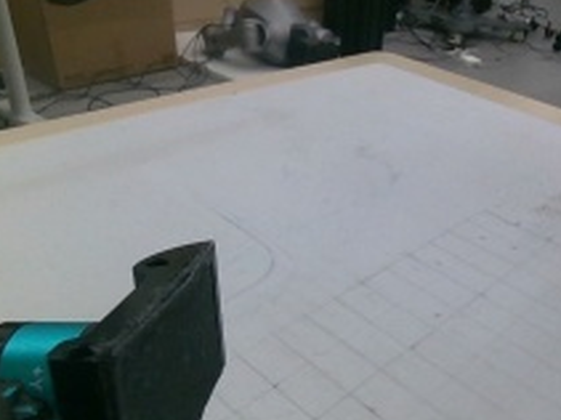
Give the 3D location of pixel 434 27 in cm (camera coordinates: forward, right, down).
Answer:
(336.3, 91.5, -107.4)

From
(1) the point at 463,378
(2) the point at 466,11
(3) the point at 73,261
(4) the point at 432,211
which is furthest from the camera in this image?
(2) the point at 466,11

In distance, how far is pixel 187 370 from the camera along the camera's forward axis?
86 mm

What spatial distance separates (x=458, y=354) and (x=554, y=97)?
8.677 ft

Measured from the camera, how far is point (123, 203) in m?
0.358

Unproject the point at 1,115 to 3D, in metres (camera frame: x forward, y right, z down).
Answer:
(2.019, -0.875, -0.296)

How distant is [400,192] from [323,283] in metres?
0.114

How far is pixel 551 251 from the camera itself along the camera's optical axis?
32.1cm

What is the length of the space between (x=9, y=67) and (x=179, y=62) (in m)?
0.880

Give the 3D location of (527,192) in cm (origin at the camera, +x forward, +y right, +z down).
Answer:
(38.2, 17.2, -1.3)

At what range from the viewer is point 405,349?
0.250 metres

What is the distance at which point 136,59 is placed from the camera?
2484 mm

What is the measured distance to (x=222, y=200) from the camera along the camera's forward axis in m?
0.365

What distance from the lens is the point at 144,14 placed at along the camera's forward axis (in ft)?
7.951

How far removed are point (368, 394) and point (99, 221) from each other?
0.188 metres

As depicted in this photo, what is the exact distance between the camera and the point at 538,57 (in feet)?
10.302

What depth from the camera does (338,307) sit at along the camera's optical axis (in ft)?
0.904

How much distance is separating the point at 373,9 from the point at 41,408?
4.919ft

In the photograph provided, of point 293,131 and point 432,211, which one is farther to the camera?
point 293,131

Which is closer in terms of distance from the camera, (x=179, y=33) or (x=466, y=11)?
(x=179, y=33)

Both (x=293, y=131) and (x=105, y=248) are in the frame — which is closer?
(x=105, y=248)

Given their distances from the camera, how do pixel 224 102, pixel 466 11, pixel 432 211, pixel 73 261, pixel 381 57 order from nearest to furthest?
pixel 73 261
pixel 432 211
pixel 224 102
pixel 381 57
pixel 466 11

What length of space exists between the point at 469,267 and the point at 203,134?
0.232 m
